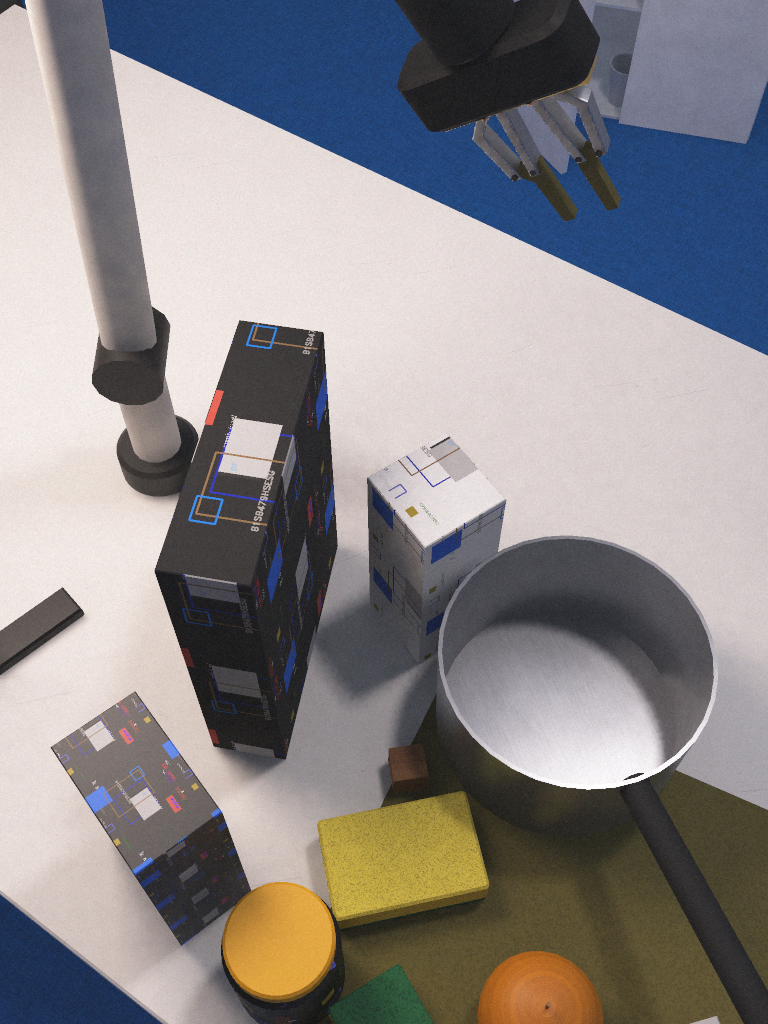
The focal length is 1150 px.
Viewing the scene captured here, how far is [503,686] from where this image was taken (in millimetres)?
931

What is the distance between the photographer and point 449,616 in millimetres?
852

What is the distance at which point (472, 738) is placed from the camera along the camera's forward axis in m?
0.793

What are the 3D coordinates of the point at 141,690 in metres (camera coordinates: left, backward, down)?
(0.197, -0.935, 0.145)

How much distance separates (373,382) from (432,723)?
354 millimetres

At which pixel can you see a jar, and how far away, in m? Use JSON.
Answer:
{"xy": [284, 954], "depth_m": 0.715}

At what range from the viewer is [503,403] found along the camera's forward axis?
3.593ft

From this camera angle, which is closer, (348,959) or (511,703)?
(348,959)

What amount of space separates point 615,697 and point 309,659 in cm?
25.0

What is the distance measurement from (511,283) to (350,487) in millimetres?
299

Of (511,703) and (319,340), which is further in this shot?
(511,703)

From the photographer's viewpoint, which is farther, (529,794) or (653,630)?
(653,630)

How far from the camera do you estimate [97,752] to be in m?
0.713

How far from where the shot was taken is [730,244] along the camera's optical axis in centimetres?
216.1

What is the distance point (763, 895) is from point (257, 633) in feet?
1.418

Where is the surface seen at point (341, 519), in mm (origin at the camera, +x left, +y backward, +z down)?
(38, -1024, 7)

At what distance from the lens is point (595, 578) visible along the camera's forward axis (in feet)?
3.005

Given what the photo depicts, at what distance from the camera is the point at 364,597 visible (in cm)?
98.2
